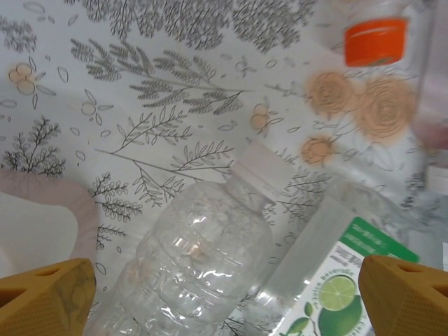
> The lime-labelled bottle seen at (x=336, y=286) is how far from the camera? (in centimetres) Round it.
16 centimetres
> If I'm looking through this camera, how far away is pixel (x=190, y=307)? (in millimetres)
139 millimetres
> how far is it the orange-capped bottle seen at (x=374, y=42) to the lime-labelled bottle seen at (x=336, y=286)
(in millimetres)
136 millimetres
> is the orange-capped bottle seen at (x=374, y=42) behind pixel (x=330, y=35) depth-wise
no
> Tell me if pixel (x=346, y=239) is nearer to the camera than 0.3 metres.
yes
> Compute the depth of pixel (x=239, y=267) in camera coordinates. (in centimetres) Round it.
14 centimetres
